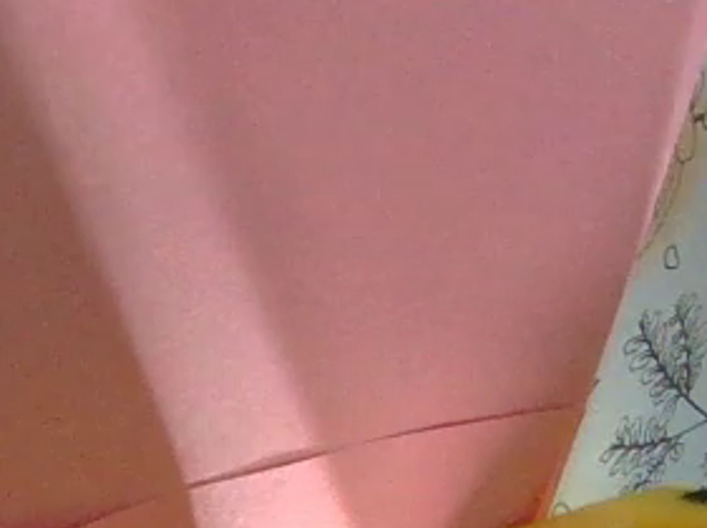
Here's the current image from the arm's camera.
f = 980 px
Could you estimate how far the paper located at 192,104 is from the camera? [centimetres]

~6.9 cm

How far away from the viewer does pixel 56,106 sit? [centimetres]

~6.2 cm

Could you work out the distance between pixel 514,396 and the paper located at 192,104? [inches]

~2.3 in

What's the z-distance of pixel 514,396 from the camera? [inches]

~4.4 in

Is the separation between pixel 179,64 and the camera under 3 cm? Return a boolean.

false

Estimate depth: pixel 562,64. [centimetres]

~9.7 cm

